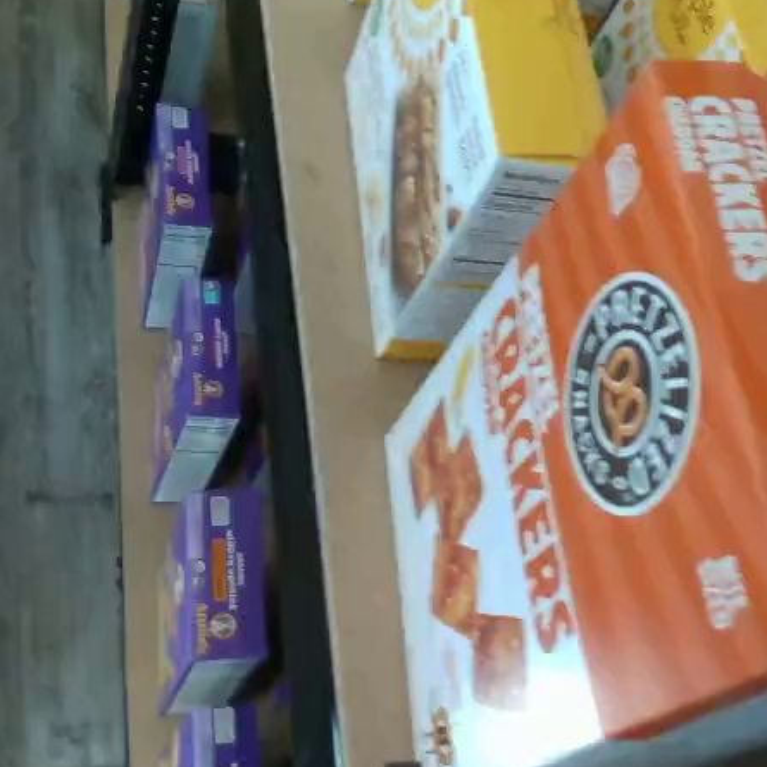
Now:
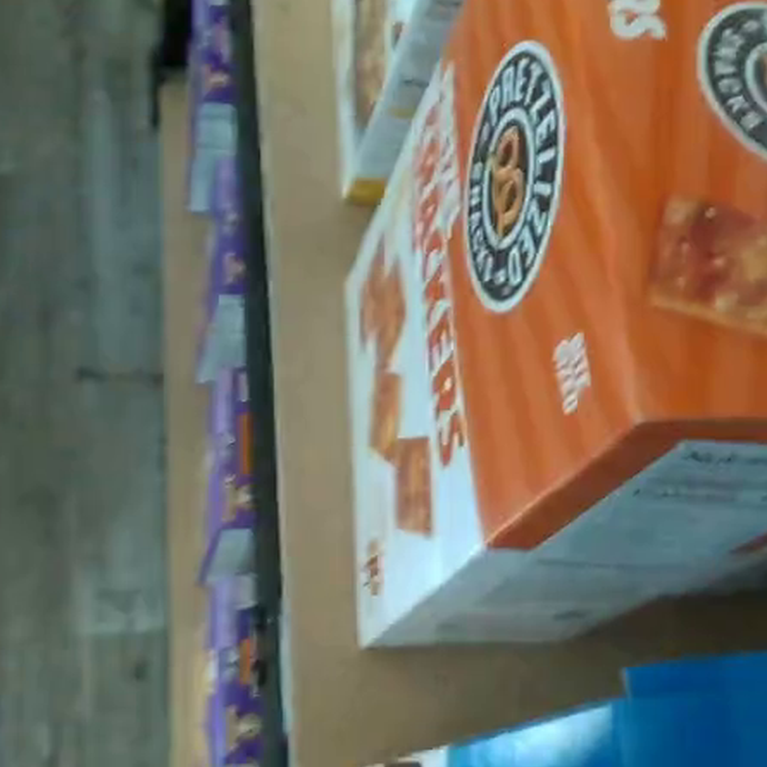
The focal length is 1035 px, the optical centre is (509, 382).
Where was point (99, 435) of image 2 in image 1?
[51, 559]
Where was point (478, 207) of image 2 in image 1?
[584, 411]
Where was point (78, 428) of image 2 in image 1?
[30, 553]
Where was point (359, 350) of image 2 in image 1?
[412, 514]
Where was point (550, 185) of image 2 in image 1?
[683, 411]
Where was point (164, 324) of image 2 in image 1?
[117, 442]
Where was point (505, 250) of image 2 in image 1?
[625, 460]
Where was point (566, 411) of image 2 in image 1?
[716, 627]
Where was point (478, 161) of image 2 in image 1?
[582, 367]
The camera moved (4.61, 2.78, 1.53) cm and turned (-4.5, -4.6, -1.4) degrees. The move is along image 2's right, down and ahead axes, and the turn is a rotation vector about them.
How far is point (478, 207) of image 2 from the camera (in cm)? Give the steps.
In image 1: (584, 411)
Lens distortion: small
Corrected for the turn = (584, 411) rotated by (4.5, 4.6, 1.4) degrees = (669, 332)
Shift in x = 669 - 478 = 191 px
Pixels from centre = 669 - 509 = 160 px
Depth = (focal length * move right - pixels from centre * move ahead) / shift = (1035 * 4.61 - 160 * 1.53) / 191 = (4771.35 - 244.8) / 191 = 4526.55 / 191 = 23.7 cm
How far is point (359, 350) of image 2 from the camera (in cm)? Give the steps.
In image 1: (412, 514)
Lens distortion: small
Corrected for the turn = (412, 514) rotated by (4.5, 4.6, 1.4) degrees = (494, 430)
Shift in x = 494 - 359 = 135 px
Pixels from centre = 494 - 509 = -15 px
Depth = (focal length * move right - pixels from centre * move ahead) / shift = (1035 * 4.61 - (-15) * 1.53) / 135 = (4771.35 - (-22.95)) / 135 = 4794.3 / 135 = 35.5 cm
